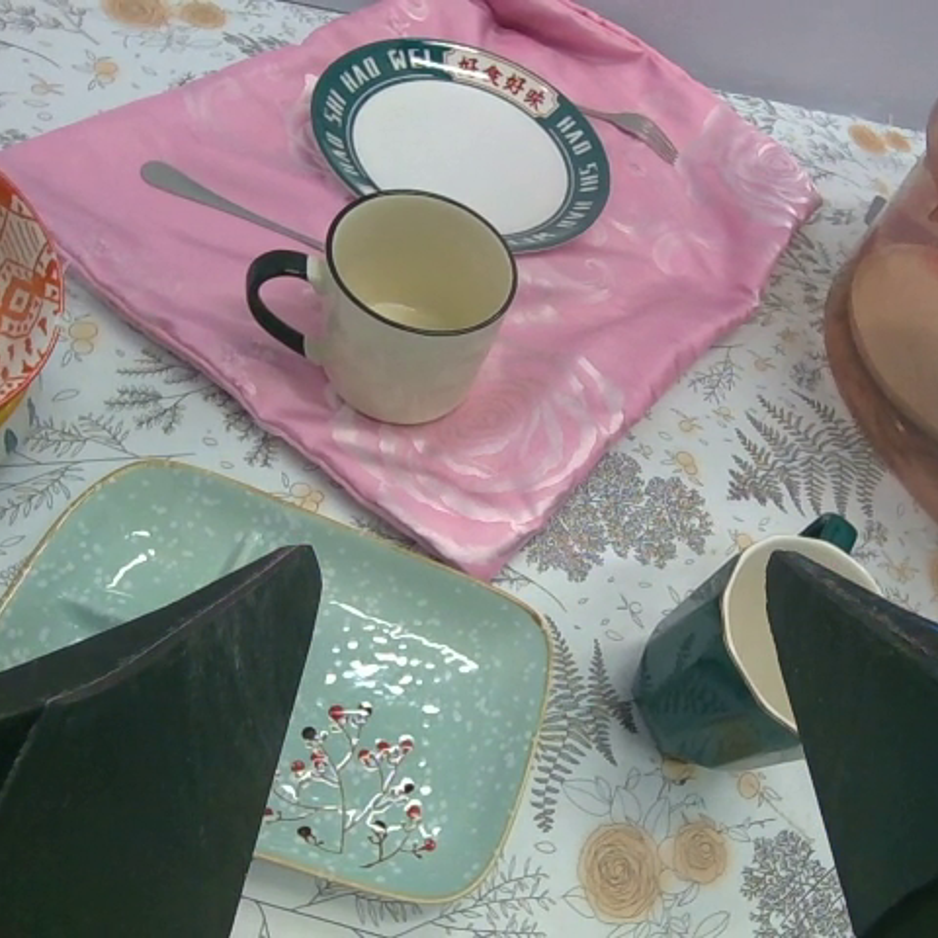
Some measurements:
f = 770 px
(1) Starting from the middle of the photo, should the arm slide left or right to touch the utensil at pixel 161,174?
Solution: left
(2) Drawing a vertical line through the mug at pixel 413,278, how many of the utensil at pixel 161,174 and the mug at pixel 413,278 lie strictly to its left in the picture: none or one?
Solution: one
